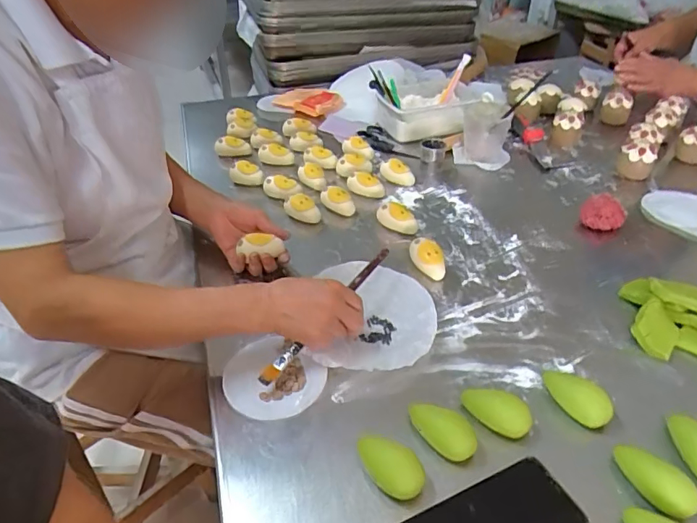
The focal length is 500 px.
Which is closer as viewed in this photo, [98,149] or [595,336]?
[98,149]

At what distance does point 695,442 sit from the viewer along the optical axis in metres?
0.482

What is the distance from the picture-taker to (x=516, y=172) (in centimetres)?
94.4

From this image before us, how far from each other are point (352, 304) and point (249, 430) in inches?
6.98

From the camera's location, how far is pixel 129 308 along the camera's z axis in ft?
1.621

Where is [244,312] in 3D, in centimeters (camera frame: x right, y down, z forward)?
(-11.3, 5.6, 54.5)

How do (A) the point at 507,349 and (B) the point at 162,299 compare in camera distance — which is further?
(A) the point at 507,349

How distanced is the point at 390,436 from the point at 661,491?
243 mm

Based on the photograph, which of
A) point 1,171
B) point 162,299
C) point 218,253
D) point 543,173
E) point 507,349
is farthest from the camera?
point 543,173

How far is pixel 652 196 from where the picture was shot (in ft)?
2.847

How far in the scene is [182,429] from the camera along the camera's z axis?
61.0 centimetres

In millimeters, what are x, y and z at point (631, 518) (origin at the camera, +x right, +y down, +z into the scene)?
(243, 221, 438)

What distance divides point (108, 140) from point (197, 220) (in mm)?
224

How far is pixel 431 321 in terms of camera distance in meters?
0.614

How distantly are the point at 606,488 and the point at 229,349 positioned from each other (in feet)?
1.401

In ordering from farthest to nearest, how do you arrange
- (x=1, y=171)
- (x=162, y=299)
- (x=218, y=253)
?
(x=218, y=253) → (x=162, y=299) → (x=1, y=171)

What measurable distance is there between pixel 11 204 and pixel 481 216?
25.58 inches

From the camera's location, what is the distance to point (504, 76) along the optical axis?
1377mm

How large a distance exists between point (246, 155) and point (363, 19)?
448mm

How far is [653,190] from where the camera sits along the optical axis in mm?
889

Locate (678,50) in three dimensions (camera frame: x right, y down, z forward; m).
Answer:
(0.785, -0.502, 1.216)

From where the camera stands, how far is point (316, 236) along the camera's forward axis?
0.818 metres

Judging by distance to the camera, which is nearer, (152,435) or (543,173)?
(152,435)
